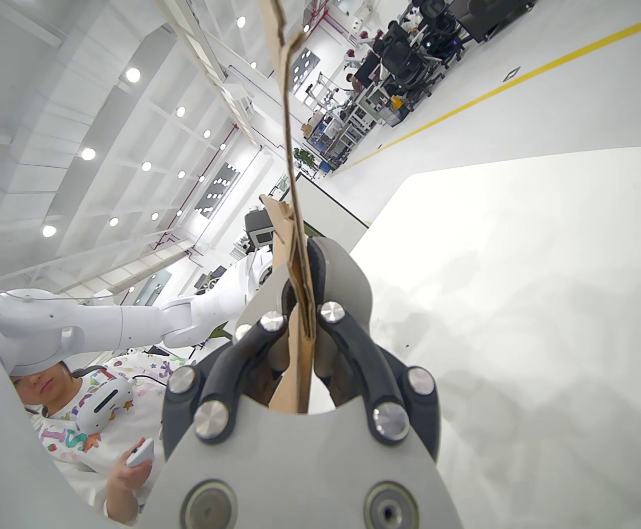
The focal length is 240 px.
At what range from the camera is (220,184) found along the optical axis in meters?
6.140

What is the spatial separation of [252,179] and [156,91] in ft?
8.395

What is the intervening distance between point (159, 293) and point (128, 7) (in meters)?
5.486

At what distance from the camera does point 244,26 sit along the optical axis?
422.6 centimetres

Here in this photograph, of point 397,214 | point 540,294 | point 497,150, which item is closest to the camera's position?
point 540,294

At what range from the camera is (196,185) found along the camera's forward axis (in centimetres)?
628.7

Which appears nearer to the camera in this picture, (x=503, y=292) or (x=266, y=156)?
(x=503, y=292)

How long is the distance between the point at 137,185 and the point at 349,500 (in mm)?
6582

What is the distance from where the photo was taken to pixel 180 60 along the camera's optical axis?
395.4 cm

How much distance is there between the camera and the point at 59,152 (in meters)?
3.355

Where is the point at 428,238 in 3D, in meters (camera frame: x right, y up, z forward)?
(0.196, 0.021, 0.411)

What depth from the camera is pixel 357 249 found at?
2.111ft

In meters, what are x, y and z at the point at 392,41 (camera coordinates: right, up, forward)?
(0.950, 2.593, 2.811)

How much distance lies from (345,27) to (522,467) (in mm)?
7468

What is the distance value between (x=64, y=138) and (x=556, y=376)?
5.359 meters

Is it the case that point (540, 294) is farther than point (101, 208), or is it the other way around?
point (101, 208)

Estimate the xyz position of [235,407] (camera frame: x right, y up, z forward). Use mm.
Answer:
(-21, -41, 60)

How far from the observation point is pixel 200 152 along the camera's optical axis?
6.116 meters

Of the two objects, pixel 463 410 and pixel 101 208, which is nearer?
pixel 463 410

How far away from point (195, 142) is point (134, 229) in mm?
2656

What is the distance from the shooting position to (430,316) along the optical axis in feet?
1.022

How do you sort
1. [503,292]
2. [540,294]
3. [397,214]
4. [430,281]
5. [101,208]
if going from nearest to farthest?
[540,294]
[503,292]
[430,281]
[397,214]
[101,208]

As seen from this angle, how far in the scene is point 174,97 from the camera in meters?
4.410
